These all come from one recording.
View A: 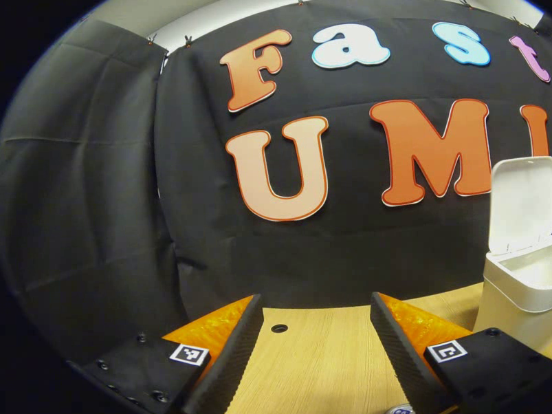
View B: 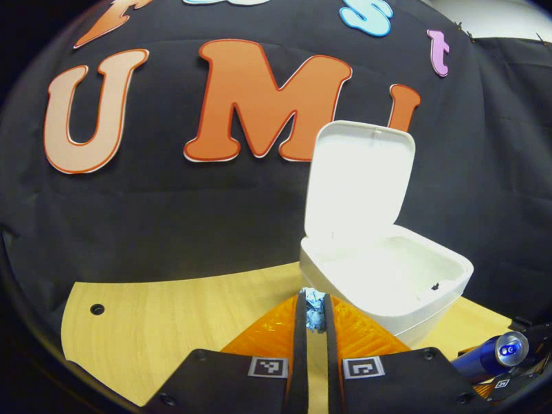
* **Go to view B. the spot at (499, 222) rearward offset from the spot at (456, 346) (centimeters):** 22
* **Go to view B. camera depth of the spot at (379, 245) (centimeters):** 34
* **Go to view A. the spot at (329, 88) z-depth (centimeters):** 51
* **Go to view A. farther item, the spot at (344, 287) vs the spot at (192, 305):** spot at (192, 305)
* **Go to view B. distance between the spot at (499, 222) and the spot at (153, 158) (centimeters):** 108
